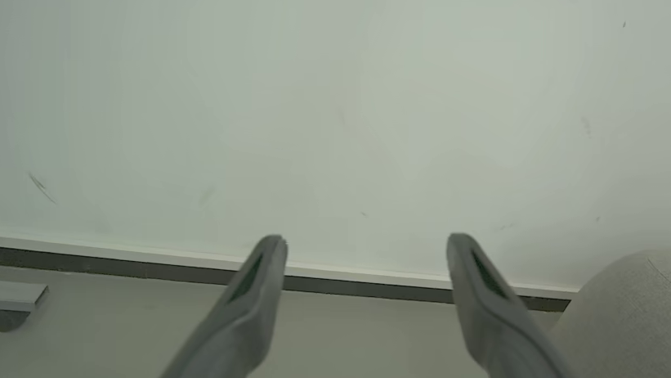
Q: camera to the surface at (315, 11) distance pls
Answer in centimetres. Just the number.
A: 59.0
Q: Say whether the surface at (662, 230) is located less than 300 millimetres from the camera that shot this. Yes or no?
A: no
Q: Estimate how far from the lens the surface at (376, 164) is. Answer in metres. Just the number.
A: 0.709
